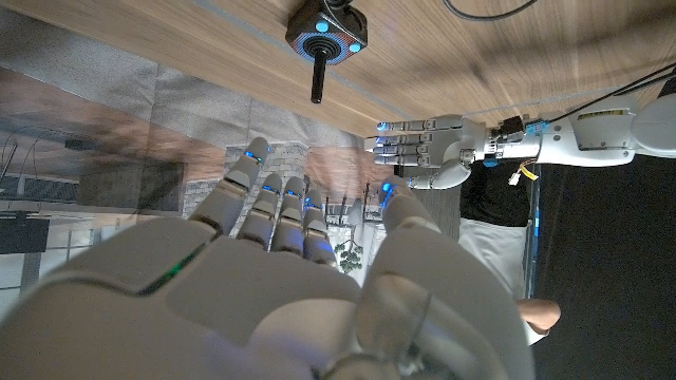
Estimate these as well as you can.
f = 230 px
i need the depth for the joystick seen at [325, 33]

~31.4 centimeters

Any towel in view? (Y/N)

N

